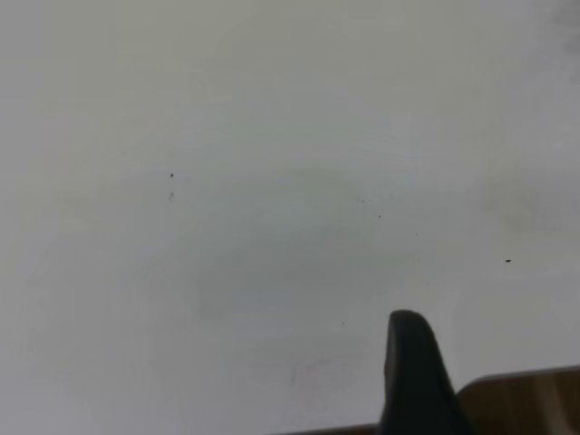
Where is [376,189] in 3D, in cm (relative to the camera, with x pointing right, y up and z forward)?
(5.6, 2.3, 38.8)

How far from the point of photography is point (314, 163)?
394 millimetres

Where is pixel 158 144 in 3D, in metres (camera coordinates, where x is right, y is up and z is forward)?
(-0.098, 0.056, 0.397)

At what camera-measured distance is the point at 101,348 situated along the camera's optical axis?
1.177 ft

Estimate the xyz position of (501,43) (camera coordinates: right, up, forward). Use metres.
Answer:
(0.152, 0.133, 0.415)

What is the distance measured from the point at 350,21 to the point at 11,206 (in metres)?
0.277

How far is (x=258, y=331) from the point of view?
361 mm

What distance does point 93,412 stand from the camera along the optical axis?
347mm

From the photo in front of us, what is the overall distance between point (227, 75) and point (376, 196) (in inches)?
5.58

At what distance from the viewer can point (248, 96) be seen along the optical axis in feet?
1.333

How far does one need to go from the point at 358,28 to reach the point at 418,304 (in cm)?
20.9

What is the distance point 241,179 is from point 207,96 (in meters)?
0.069

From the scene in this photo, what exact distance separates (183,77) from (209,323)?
0.596ft

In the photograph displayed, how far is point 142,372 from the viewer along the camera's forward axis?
354mm

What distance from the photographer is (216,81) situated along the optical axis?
409 millimetres

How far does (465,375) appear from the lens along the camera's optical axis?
1.164 feet

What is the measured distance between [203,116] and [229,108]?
2.0 centimetres

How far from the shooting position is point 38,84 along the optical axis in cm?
41.0
